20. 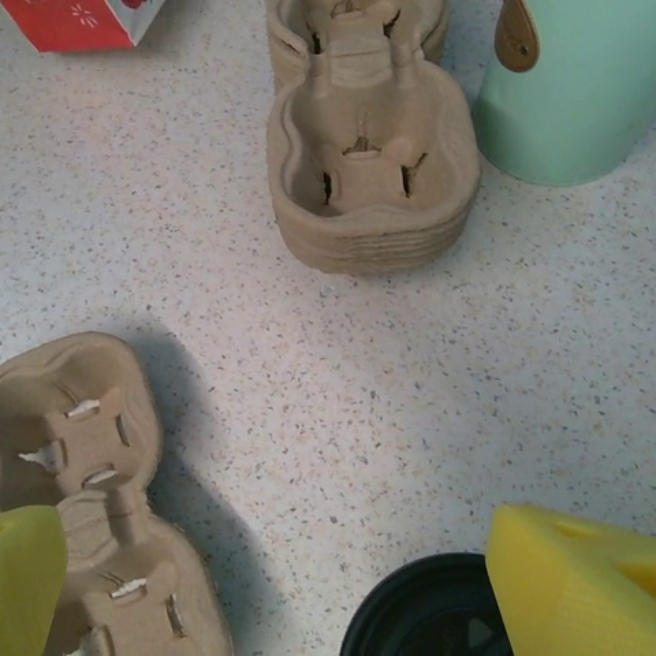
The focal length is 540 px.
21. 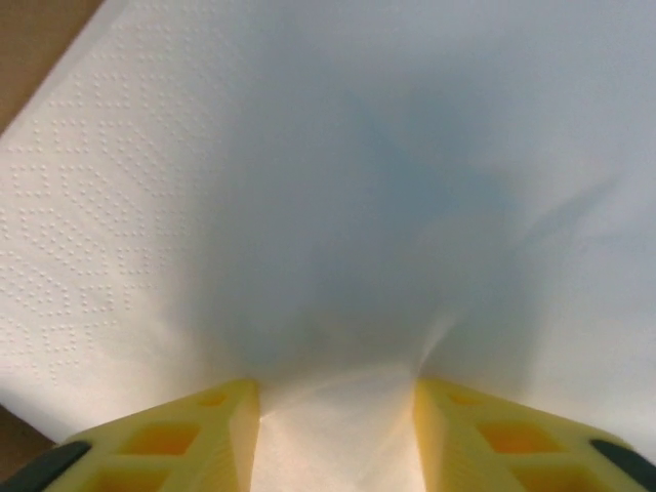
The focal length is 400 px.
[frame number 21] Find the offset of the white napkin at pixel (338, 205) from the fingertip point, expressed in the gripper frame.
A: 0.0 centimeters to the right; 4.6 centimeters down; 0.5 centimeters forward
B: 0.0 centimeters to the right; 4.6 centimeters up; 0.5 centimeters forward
B
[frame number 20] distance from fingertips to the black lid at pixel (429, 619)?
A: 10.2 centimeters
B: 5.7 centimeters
A
